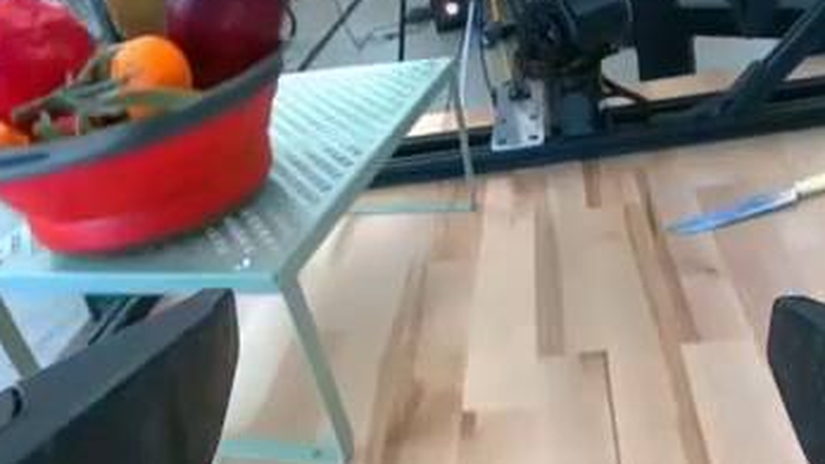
The Euclidean distance from the gripper fingertips to the red bowl near 122,186 is 0.302 metres.
